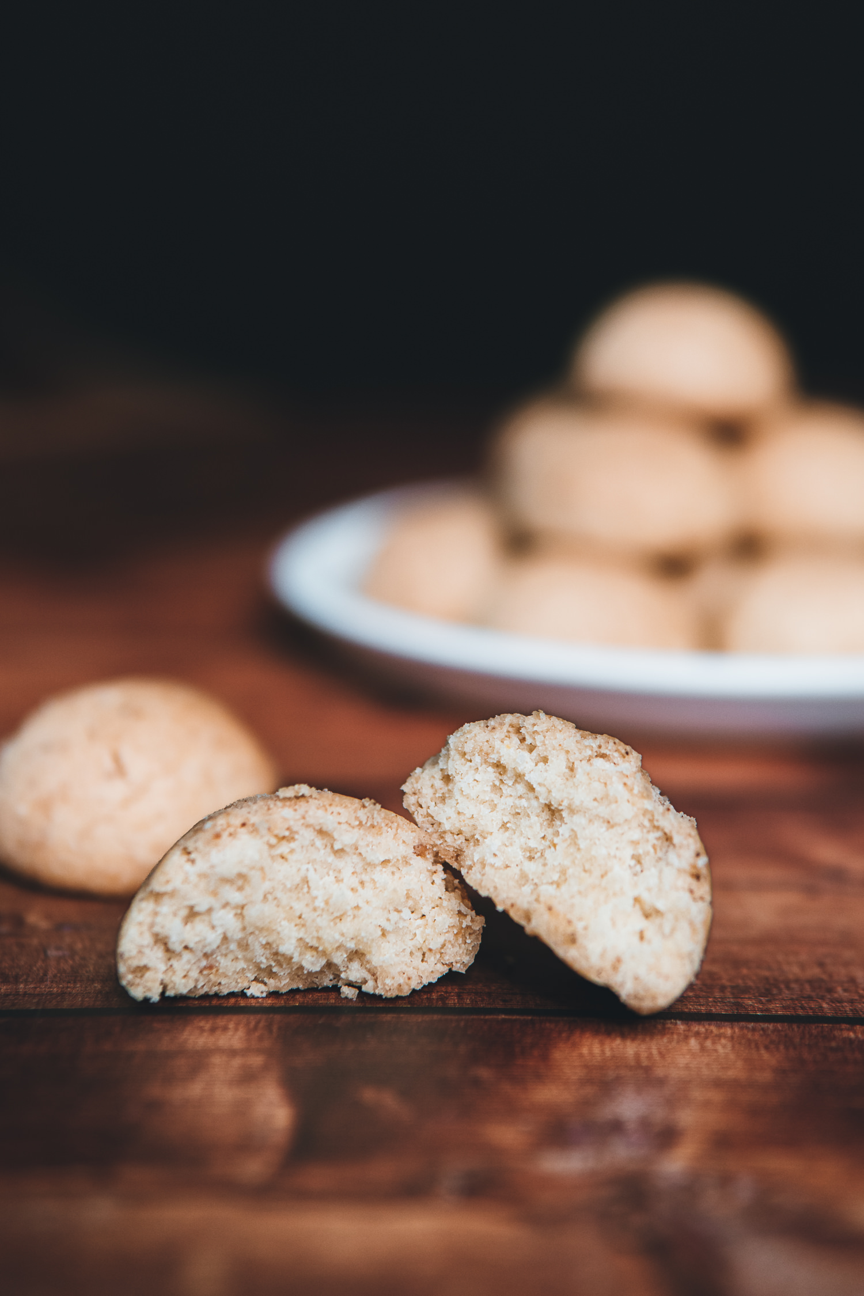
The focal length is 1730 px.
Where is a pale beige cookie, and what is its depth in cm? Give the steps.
Location: (295, 904)
Edge pixels: (125, 919), (461, 893)
Apparent size = √((461 - 125)² + (919 - 893)²) = 337 px
True size ≈ 4.3 cm
Depth = focal length × true size / apparent size = 1730 × 4.3 / 337 = 22.1 cm
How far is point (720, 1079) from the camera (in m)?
0.203
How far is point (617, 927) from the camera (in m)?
0.209
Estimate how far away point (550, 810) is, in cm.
22.0
